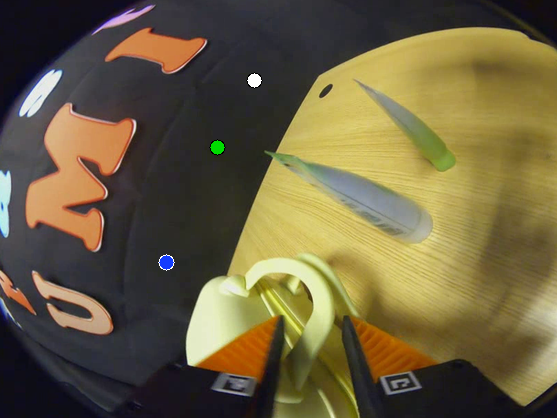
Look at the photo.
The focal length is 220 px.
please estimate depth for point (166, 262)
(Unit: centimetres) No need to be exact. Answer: About 59 centimeters
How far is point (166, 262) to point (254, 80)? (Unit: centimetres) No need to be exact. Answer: About 66 centimeters
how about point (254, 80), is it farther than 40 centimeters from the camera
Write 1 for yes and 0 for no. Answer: 1
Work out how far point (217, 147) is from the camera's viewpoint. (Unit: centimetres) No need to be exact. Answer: About 60 centimeters
